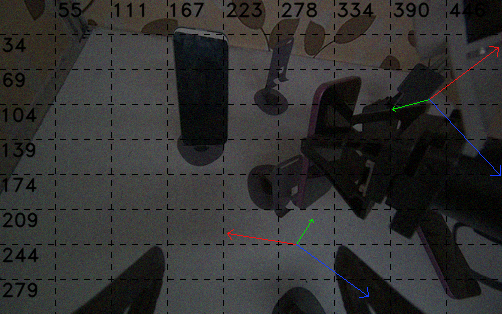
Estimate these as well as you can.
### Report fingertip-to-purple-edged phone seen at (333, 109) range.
0.148 m.

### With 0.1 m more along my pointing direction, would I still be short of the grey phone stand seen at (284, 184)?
Yes.

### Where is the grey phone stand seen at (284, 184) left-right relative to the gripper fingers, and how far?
Right: 0.052 m.

